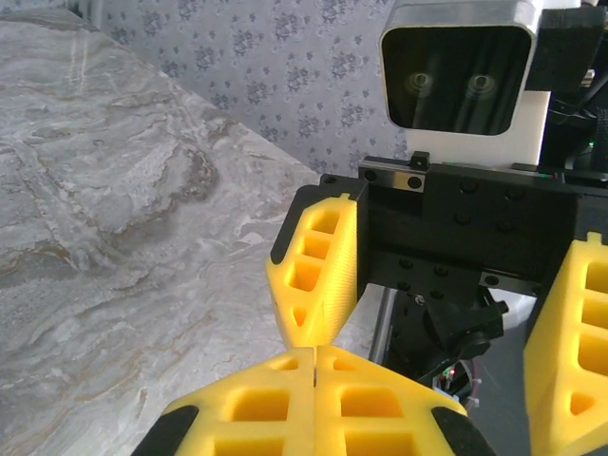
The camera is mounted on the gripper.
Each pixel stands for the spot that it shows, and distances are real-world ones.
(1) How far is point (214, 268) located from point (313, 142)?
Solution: Around 35.9 centimeters, point to point.
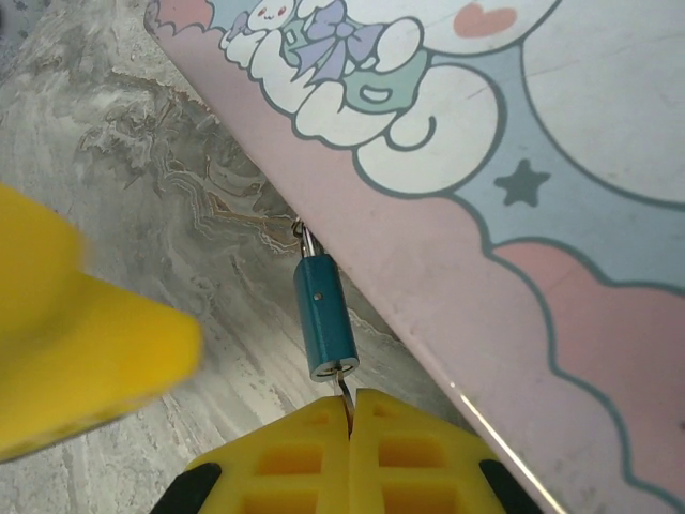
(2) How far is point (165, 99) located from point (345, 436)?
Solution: Around 25.6 centimeters, point to point.
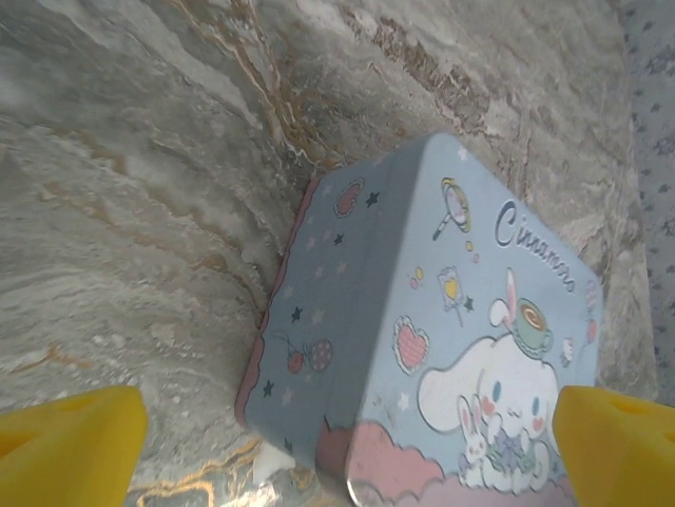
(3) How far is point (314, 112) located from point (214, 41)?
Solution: Around 5.6 centimeters, point to point.
